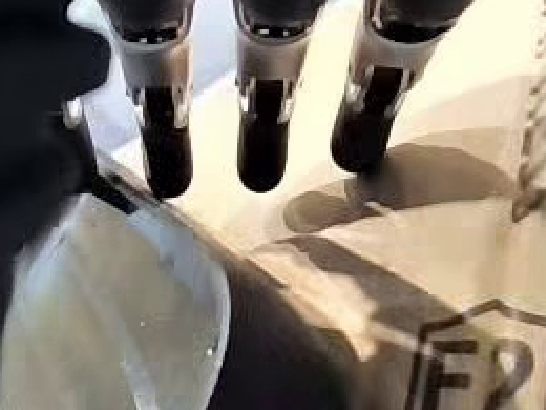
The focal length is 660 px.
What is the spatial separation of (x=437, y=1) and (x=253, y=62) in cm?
3.7

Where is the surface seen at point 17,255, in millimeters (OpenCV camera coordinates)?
(-29, 6, 72)

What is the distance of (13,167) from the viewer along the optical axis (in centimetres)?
6.3

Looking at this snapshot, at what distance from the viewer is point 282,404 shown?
0.387 ft

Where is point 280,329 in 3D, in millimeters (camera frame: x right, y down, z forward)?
(1, 24, 124)

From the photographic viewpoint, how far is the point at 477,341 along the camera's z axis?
0.402 feet

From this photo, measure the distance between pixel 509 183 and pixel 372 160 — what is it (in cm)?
3.7

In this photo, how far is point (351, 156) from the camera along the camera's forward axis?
0.163 meters

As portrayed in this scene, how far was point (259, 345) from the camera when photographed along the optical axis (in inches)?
4.57

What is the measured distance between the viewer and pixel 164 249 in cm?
14.3

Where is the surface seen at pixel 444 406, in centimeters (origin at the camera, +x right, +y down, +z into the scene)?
(3.2, 3.7, 12.1)

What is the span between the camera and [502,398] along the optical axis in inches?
4.49

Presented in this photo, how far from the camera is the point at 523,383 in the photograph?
113mm

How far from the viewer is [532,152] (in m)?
0.130
